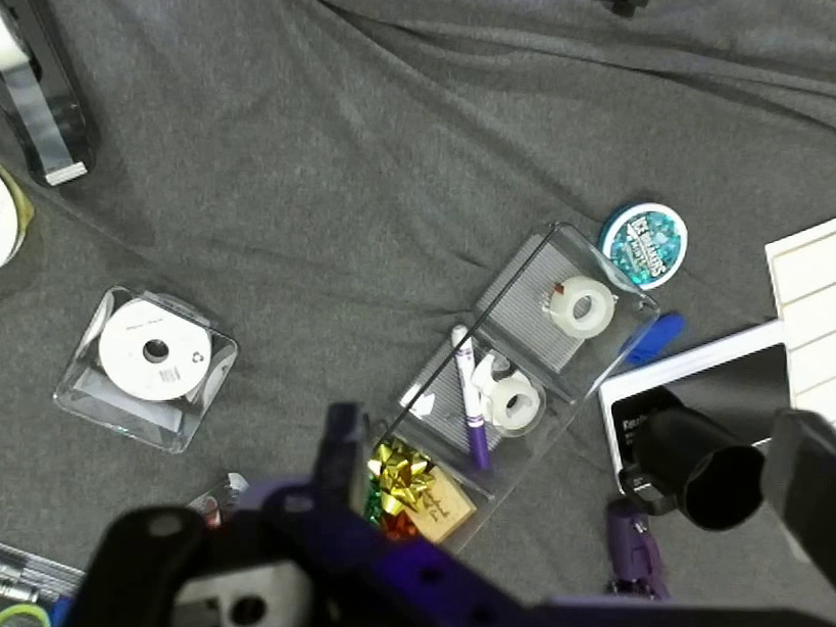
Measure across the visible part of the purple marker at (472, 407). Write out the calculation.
Actual size ≈ 13.6 cm
Endpoints: (459, 324), (482, 470)
Size in the image = √((482 - 459)² + (470 - 324)²) = 148 px
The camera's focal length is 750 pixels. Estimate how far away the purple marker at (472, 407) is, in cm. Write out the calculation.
Distance from the camera = focal length × actual size / size in the image = 750 × 13.6 / 148 = 68.9 cm
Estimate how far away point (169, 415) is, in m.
0.617
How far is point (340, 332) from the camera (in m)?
0.640
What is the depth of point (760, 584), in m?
0.827
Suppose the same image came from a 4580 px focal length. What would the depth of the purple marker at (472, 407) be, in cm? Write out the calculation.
Distance from the camera = focal length × actual size / size in the image = 4580 × 13.6 / 148 = 420.9 cm
